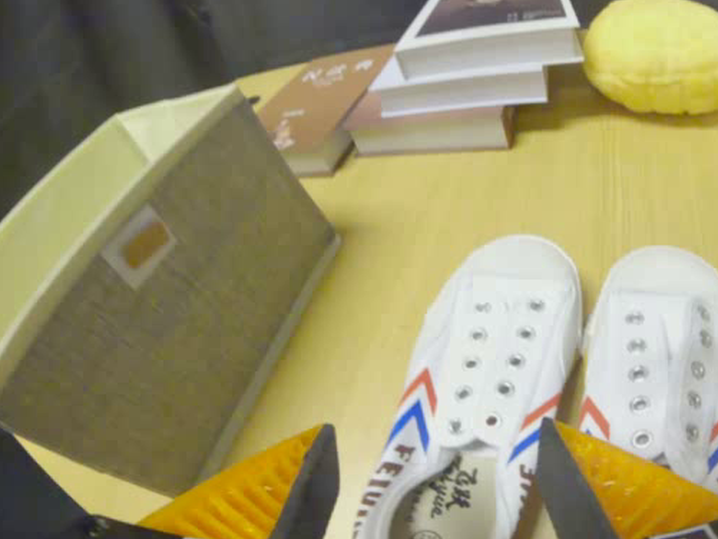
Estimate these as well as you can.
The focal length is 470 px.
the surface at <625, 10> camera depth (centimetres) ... 33.2
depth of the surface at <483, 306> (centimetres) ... 24.7
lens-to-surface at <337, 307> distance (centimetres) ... 35.6
